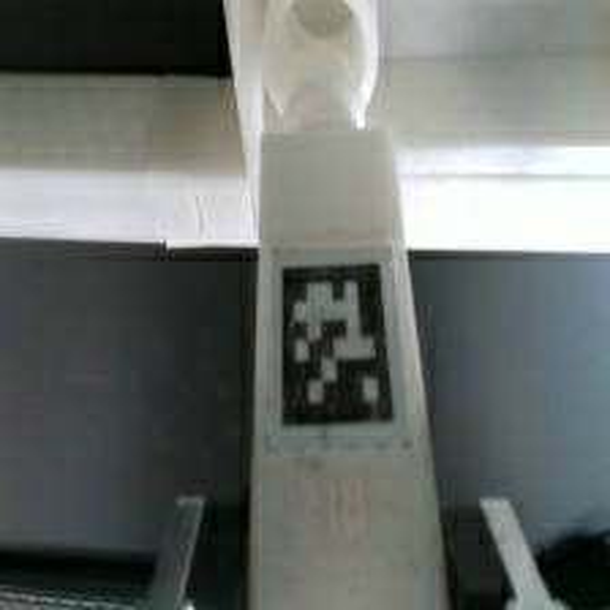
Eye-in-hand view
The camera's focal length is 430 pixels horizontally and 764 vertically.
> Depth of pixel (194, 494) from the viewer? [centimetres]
35 cm
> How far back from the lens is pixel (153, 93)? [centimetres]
16 cm
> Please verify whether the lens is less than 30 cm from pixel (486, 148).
yes
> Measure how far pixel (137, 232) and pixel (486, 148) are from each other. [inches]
5 in
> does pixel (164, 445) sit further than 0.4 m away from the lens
no
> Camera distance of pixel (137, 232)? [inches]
6 in
